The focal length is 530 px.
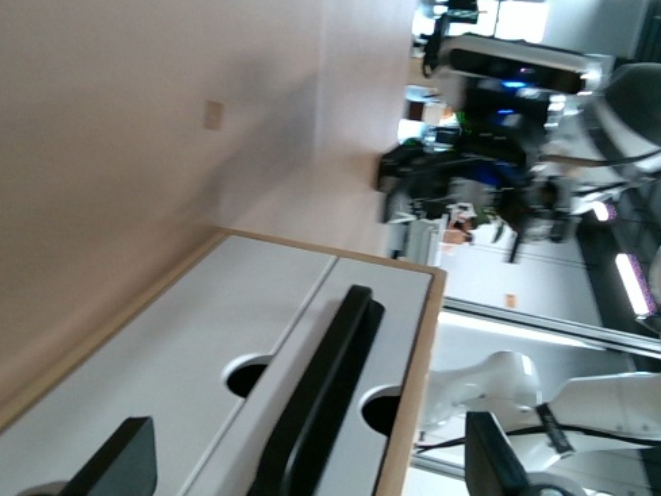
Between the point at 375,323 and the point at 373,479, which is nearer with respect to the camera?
the point at 373,479

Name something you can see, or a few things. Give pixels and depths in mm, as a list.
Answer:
- handle (329, 395): 282 mm

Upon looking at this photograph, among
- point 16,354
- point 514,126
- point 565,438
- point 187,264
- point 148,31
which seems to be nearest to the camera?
point 16,354

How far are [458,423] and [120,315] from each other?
79.0cm

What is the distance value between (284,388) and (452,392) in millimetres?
719

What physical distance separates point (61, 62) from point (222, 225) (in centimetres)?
23.2

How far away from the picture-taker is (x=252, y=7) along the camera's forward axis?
44.9cm

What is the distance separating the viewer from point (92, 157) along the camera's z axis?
0.300 meters

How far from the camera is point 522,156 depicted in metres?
0.450

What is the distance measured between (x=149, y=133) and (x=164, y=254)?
95 mm

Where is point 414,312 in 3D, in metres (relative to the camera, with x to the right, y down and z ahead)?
(0.060, 0.046, 0.375)

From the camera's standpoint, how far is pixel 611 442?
0.806 meters

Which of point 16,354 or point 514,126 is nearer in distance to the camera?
point 16,354

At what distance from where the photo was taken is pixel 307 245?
458mm

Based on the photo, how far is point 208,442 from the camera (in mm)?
268

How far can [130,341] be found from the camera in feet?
1.093

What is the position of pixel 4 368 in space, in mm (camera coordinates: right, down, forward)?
(-165, 61, 272)

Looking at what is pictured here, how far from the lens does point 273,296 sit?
0.386 metres
